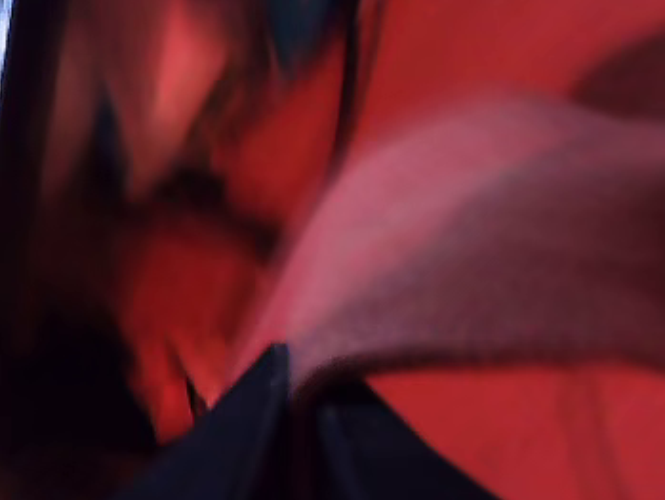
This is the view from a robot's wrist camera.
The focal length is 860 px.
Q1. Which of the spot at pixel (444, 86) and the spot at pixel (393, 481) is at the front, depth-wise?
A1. the spot at pixel (393, 481)

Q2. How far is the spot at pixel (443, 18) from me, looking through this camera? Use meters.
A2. 0.285 meters

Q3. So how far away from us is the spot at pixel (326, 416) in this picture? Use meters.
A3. 0.107 meters

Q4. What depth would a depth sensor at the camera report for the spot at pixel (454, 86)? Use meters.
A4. 0.284 meters

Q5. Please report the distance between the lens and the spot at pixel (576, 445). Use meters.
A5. 0.267 meters

